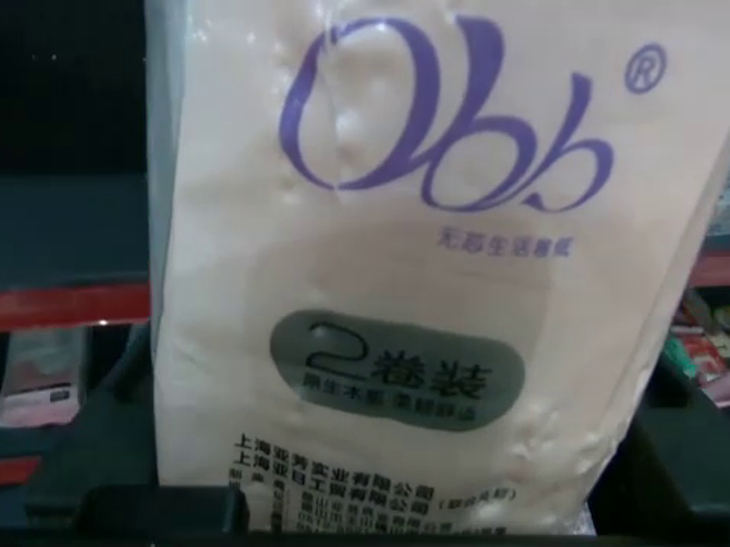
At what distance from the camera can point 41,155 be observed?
0.474m

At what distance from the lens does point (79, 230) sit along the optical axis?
43.2 cm

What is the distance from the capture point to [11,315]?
0.392 meters

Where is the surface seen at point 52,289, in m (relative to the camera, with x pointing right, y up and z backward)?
(-0.254, -0.013, -0.389)

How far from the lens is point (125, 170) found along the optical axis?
49.3 cm

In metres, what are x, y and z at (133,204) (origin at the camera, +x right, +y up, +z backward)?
(-0.220, 0.066, -0.459)

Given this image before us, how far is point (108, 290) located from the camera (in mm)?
394

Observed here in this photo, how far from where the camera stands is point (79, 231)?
43.1 cm

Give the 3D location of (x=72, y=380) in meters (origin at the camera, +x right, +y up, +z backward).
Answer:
(-0.445, -0.163, -0.730)

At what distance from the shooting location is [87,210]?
44.6 centimetres

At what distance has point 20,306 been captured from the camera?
389 mm

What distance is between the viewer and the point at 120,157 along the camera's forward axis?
19.31 inches
